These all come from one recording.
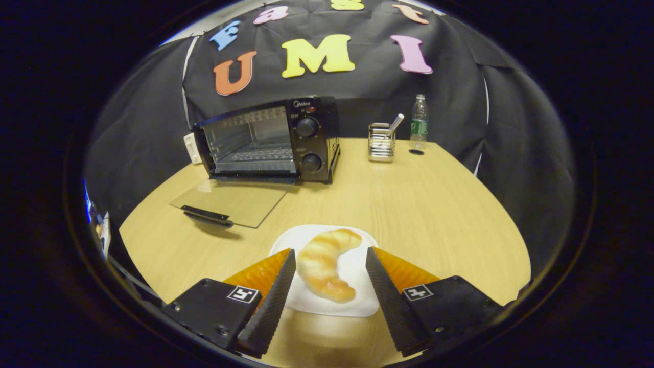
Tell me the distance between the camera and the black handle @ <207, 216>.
0.211 meters.

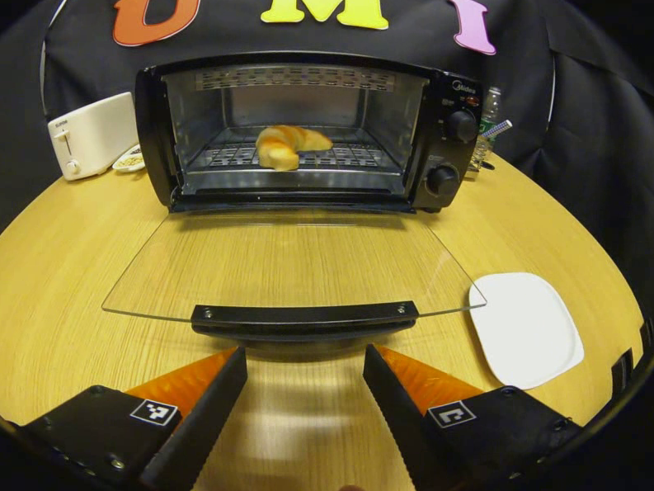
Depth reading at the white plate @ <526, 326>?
0.179 meters.

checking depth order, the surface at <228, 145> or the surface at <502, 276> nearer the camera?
The surface at <502, 276>.

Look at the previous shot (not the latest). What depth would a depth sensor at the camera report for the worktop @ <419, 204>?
0.271 meters.

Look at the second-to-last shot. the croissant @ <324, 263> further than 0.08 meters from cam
Yep.

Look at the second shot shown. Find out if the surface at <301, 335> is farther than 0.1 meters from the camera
Yep.

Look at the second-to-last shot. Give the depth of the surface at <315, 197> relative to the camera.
0.318 meters.

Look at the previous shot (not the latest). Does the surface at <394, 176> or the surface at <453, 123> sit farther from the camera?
The surface at <453, 123>.

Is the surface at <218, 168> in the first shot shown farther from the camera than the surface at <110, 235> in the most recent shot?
Yep.

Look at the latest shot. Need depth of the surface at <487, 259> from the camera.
0.255 meters.

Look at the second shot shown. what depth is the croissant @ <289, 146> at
0.241 meters.

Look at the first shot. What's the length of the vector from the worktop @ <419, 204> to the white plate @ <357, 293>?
0.211 meters.

